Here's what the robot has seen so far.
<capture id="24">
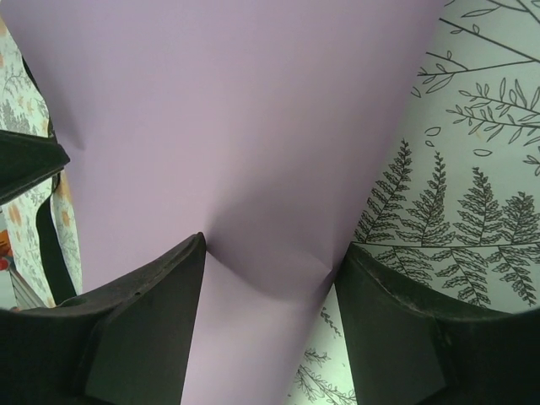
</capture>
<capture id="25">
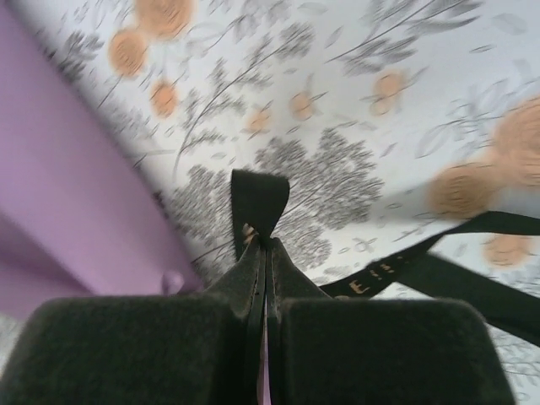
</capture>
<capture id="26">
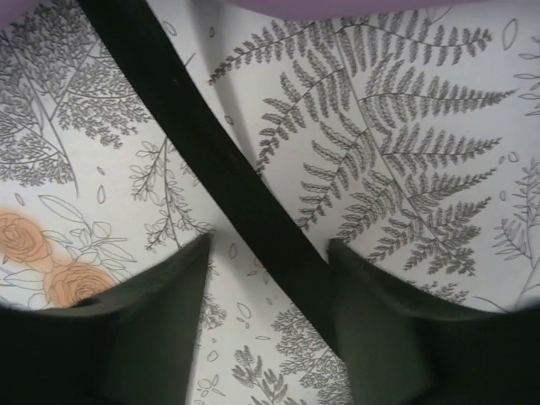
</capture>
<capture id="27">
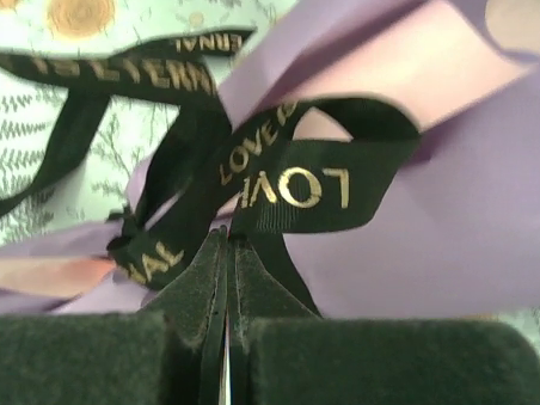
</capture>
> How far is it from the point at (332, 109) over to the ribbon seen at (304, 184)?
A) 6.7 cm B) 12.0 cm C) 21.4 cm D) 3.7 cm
A
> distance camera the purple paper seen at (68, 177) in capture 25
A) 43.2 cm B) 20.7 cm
B
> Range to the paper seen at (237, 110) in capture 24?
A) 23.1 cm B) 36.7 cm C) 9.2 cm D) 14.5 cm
D
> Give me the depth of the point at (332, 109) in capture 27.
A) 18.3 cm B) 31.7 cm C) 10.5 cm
A
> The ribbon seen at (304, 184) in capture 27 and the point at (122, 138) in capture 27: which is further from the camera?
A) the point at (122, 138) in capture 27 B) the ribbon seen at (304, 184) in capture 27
A
